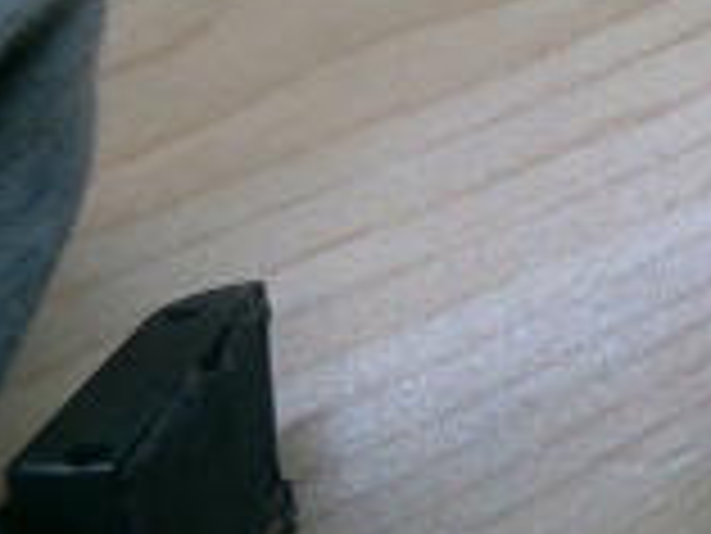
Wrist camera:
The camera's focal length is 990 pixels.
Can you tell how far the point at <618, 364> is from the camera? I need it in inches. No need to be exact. The depth is 4 in.
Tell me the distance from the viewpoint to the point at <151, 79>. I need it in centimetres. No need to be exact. The depth is 14 cm.
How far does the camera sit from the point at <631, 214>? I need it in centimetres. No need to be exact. About 12 cm from the camera.
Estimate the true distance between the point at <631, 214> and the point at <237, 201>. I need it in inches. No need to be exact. approx 2 in
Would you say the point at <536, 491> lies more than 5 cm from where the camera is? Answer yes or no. yes
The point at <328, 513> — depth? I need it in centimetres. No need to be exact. Depth: 10 cm.
